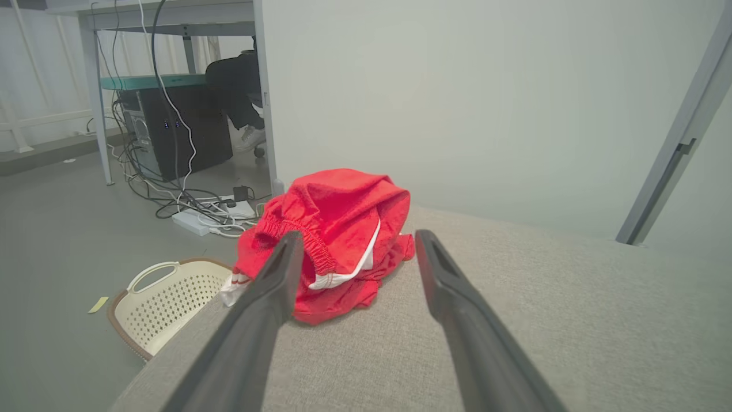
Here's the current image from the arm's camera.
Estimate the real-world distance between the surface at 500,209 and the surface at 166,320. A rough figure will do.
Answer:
about 87 centimeters
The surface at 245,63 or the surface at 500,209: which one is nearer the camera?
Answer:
the surface at 500,209
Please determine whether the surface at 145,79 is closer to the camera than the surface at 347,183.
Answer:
no
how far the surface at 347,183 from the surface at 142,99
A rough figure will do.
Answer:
about 135 centimeters
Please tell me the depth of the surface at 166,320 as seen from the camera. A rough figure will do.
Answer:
about 63 centimeters
